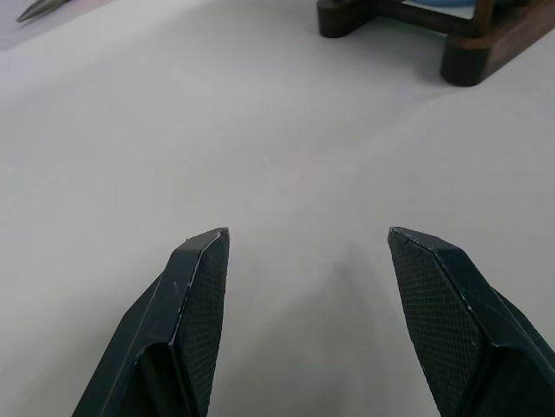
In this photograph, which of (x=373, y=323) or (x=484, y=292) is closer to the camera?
(x=484, y=292)

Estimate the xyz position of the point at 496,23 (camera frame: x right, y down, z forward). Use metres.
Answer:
(0.110, -0.094, 0.170)

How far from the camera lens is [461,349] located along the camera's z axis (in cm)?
6.4

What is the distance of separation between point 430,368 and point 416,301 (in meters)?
0.01

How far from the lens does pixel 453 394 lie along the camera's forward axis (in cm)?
6.6

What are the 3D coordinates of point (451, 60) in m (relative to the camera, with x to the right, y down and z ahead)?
(0.087, -0.076, 0.171)

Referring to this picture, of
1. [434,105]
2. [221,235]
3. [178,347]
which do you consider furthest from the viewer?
[434,105]

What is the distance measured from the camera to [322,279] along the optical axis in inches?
4.63

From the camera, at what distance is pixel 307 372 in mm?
98

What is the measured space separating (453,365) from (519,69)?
183mm

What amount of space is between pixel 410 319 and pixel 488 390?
0.03 metres

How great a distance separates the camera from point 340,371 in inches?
3.76

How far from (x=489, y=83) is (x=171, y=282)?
0.19m

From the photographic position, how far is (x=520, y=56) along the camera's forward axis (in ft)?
0.62

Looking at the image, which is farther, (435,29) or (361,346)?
(435,29)

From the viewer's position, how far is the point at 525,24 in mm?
174

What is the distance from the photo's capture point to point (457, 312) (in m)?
0.07

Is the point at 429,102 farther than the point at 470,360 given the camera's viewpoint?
Yes

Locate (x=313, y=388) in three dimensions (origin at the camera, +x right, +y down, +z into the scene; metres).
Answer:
(0.010, 0.049, 0.094)

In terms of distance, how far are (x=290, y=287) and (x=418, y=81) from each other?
141 mm

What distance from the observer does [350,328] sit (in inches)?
4.08

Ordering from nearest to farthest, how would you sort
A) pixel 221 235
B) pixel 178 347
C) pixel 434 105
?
pixel 178 347
pixel 221 235
pixel 434 105

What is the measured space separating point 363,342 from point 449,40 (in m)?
0.15
